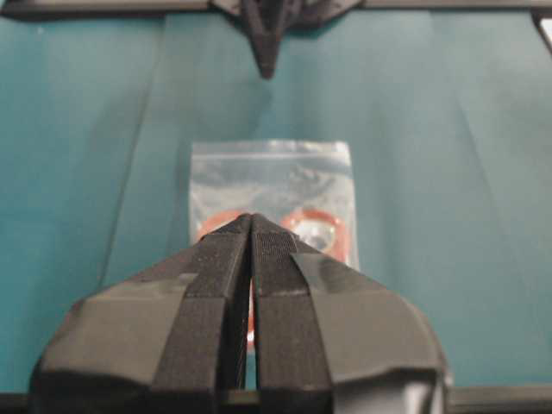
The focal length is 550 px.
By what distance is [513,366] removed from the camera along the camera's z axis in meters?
0.24
